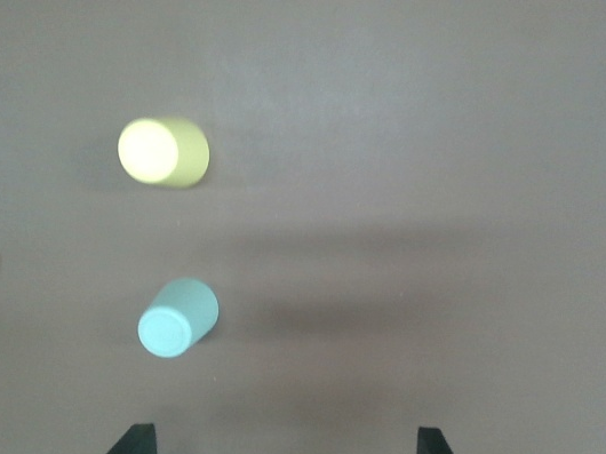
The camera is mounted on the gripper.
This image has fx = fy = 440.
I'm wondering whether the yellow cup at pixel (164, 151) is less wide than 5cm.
No.
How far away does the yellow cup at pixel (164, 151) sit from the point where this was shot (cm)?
41
